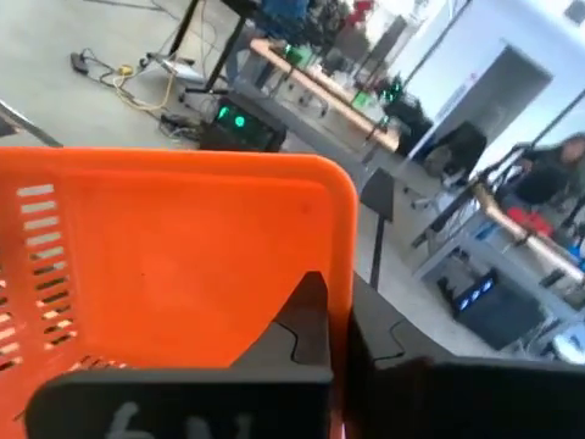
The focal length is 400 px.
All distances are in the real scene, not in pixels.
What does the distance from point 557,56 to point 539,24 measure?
0.383 metres

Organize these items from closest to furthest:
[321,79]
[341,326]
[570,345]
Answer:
[341,326] → [321,79] → [570,345]

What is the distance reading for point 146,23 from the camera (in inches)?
182.24

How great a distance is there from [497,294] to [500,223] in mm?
599

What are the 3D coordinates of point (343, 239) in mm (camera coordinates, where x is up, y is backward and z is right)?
(-4, -82, 10)

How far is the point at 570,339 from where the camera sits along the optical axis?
407.3 centimetres

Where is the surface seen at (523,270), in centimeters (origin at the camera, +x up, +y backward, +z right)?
(-42.7, -332.1, 194.3)

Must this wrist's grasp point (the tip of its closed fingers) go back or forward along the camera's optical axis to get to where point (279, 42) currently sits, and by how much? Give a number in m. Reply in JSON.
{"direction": "forward", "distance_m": 3.073}

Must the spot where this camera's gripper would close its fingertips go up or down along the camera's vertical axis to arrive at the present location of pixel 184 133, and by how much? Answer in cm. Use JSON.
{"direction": "up", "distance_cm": 71.4}

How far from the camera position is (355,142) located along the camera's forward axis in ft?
10.887

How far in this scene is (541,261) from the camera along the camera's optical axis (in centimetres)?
340.5

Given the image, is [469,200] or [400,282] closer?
[400,282]

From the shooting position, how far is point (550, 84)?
425.1 cm

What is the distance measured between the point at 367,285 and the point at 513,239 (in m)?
3.611

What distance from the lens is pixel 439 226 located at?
4001mm

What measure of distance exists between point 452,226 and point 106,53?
11.671 ft

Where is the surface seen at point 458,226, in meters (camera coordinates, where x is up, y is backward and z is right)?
(-0.061, -3.531, 1.484)

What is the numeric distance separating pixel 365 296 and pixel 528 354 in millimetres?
4223

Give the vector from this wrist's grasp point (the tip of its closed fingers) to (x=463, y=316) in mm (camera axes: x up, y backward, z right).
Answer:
(-816, -3280, 1463)

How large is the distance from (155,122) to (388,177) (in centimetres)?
345.7

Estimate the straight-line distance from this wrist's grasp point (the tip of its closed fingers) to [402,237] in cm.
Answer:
423.2

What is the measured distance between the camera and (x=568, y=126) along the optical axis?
386.8 centimetres

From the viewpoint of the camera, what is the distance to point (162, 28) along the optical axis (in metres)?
4.792

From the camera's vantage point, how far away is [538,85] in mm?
4254

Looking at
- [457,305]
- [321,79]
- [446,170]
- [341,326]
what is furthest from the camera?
[446,170]

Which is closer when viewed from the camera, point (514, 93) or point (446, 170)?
point (514, 93)

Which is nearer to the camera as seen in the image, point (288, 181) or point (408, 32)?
point (288, 181)
